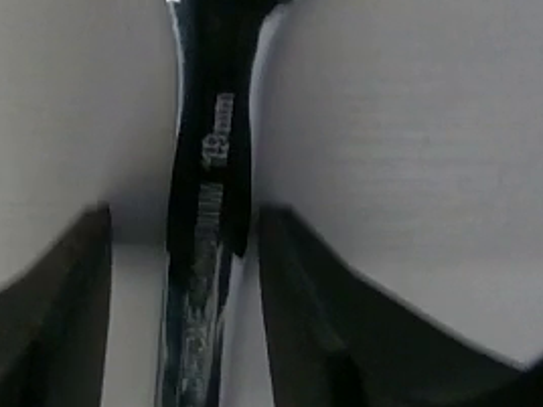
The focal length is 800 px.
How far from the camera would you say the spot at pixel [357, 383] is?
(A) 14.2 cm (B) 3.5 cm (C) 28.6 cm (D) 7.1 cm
(D) 7.1 cm
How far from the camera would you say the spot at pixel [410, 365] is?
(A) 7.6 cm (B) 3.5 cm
(A) 7.6 cm
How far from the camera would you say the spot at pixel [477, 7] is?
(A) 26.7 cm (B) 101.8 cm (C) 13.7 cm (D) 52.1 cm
(C) 13.7 cm
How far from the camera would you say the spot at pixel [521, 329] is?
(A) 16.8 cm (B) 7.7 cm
(A) 16.8 cm
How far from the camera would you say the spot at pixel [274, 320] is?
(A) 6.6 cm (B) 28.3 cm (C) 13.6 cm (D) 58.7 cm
(C) 13.6 cm
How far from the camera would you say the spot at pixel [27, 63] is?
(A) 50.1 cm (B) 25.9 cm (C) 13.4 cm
(C) 13.4 cm
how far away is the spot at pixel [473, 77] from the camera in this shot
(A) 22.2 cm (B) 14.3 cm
(B) 14.3 cm
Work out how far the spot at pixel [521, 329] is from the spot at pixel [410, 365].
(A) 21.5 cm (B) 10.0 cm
(B) 10.0 cm
